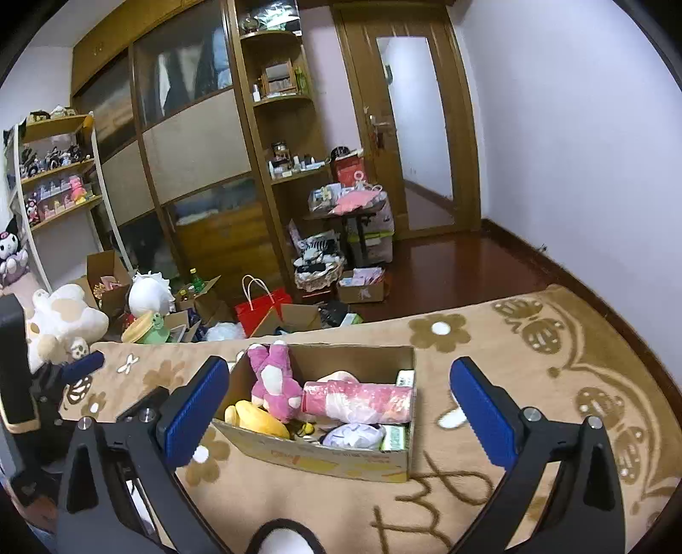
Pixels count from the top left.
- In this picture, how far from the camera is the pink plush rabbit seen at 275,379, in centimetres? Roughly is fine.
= 34
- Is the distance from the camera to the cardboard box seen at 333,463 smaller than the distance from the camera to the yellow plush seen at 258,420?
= Yep
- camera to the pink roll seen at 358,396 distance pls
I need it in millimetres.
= 290
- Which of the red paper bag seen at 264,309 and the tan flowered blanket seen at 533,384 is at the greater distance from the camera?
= red paper bag
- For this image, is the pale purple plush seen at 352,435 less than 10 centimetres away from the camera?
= Nope
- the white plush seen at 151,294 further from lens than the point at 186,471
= Yep
